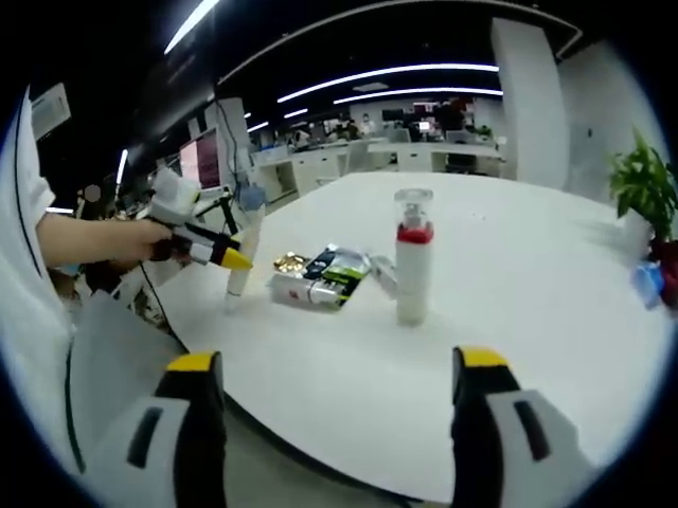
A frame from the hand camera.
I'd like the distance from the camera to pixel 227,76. Around 2.66 meters.
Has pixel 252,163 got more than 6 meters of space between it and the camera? No
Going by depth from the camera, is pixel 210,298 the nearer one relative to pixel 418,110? Yes
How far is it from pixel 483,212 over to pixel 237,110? Roughly 5.44 meters.
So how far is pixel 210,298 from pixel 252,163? My estimate is 3.83 meters.
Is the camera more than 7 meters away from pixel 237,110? No
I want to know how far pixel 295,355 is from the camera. Maybe 0.26 meters.
